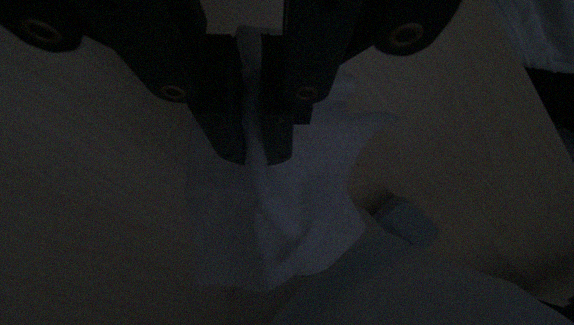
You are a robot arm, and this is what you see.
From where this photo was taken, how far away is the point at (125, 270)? Looking through the camera, the point at (125, 270) is about 25.3 cm away.
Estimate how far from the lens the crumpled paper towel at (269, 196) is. The camera's distance to the crumpled paper towel at (269, 196) comes out to 10.6 cm.
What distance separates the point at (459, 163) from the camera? From where the picture was taken, the point at (459, 163) is about 28.4 cm away.
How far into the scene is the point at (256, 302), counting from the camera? The camera is separated from the point at (256, 302) by 24.5 cm.
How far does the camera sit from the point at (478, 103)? From the lens, the point at (478, 103) is about 26.1 cm away.
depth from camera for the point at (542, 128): Along the camera's viewing axis, the point at (542, 128) is 28.8 cm out.
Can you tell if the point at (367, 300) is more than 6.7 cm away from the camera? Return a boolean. True
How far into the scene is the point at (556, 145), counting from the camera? The camera sees the point at (556, 145) at a depth of 30.1 cm.
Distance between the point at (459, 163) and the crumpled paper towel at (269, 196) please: The point at (459, 163) and the crumpled paper towel at (269, 196) sit about 24.9 cm from each other.
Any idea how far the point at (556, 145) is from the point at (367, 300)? In the real scene, the point at (556, 145) and the point at (367, 300) are separated by 28.6 cm, point to point.
